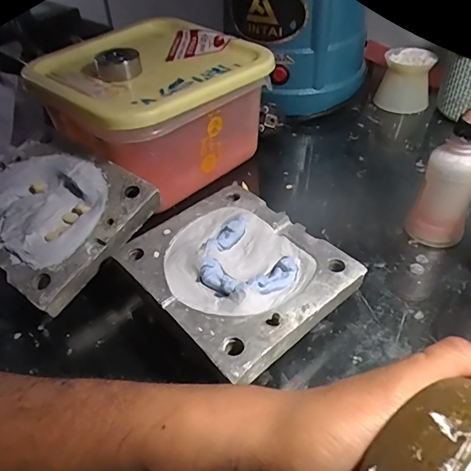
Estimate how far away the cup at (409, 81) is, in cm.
49.8
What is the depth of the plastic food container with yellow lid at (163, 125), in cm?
38.6
